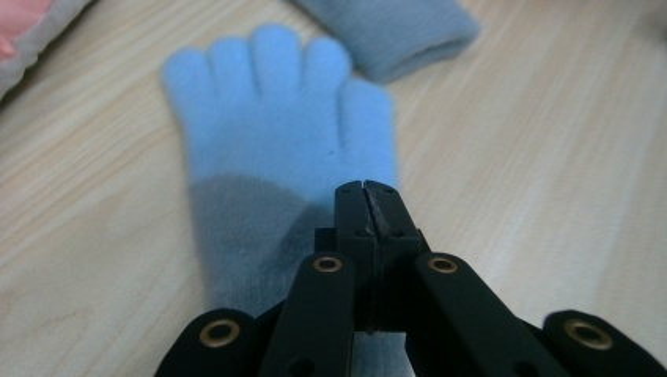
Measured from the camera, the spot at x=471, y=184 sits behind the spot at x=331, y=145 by 20 millimetres.
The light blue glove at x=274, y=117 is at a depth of 114 millimetres.
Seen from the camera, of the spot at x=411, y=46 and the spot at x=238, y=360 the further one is the spot at x=411, y=46.
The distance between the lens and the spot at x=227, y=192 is 98 millimetres.
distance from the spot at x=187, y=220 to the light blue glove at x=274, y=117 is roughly 44 millimetres
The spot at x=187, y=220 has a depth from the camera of 111 millimetres.
